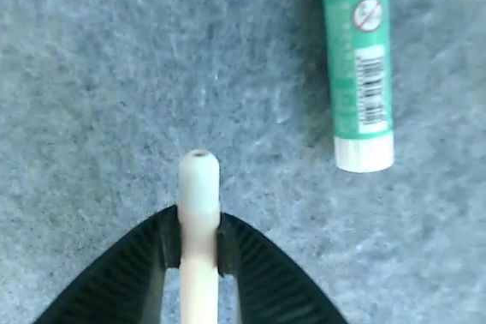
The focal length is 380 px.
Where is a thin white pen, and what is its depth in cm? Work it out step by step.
Pixel: (198, 189)
Endpoints: (181, 250), (216, 249)
Size in pixels = √((216 - 181)² + (250 - 249)²) = 35 px
Actual size ≈ 1.0 cm
Depth = focal length · actual size / size in pixels = 380 · 1.0 / 35 = 10.9 cm
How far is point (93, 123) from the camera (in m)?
0.140
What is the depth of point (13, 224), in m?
0.149
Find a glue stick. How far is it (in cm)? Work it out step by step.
Pixel: (356, 51)
Endpoints: (328, 56), (389, 55)
Size in pixels = √((389 - 328)² + (56 - 55)²) = 61 px
Actual size ≈ 1.9 cm
Depth = focal length · actual size / size in pixels = 380 · 1.9 / 61 = 11.8 cm
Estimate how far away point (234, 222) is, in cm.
11.7
